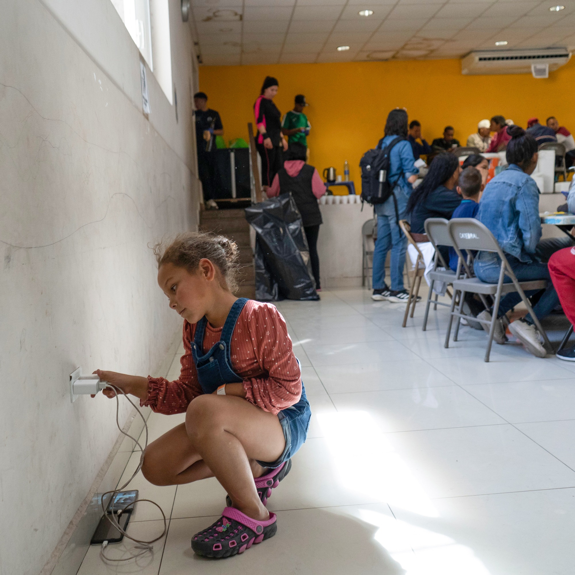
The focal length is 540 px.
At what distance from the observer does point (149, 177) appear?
101 inches

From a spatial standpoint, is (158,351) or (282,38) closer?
(158,351)

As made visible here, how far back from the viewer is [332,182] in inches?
288

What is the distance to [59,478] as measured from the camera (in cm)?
110

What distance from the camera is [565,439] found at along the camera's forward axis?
1.75m

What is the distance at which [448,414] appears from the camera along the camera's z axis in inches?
79.5

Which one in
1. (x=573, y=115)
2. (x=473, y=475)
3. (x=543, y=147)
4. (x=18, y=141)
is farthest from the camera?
(x=573, y=115)

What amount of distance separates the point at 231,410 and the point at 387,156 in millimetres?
3855

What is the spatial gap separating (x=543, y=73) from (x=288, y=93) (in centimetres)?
415

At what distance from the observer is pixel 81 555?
1205mm

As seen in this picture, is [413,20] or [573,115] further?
[573,115]

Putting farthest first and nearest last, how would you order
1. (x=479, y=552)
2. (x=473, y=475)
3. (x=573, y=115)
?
1. (x=573, y=115)
2. (x=473, y=475)
3. (x=479, y=552)

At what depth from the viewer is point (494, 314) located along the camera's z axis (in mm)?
2707

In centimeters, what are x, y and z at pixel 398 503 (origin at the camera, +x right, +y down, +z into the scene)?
(29, 57, 142)

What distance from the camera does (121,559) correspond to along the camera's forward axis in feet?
4.01

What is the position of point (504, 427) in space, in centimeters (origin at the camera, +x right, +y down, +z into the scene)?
(75, 49, 187)

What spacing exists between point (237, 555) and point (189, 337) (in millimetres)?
528

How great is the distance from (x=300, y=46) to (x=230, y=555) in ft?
26.2

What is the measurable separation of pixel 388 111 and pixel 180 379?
8.64 metres

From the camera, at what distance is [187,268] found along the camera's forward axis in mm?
1239

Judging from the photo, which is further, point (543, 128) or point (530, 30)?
point (530, 30)

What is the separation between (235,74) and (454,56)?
369cm

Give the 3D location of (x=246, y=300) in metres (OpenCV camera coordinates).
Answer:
(-0.10, 0.03, 1.33)
